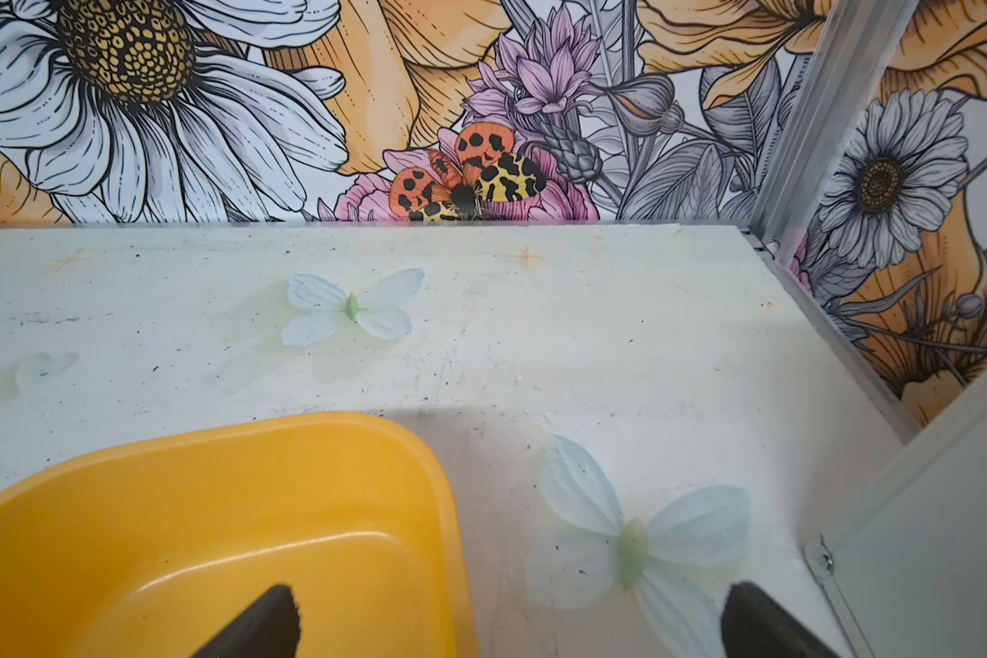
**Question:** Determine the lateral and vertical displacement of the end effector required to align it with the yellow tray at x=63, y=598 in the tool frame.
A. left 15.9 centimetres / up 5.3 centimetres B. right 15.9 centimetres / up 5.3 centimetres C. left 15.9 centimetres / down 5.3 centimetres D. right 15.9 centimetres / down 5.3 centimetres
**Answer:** C.

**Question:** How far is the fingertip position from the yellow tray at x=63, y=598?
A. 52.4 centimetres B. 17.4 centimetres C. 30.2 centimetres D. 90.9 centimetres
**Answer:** B.

